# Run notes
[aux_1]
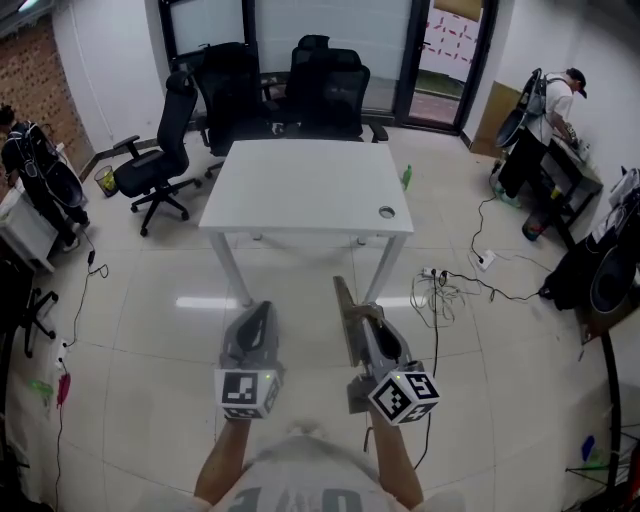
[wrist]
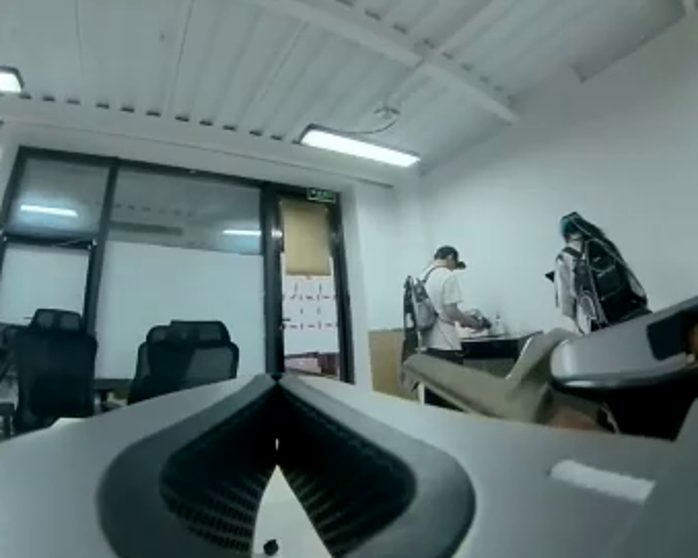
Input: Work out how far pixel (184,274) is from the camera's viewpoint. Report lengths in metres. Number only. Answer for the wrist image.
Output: 2.56
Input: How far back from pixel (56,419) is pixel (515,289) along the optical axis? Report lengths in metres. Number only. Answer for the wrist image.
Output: 1.64
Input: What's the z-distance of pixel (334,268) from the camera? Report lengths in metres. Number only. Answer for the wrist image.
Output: 3.54
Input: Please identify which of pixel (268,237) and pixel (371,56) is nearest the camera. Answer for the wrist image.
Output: pixel (371,56)
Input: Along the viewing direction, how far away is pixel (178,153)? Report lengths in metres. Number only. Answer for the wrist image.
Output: 2.42
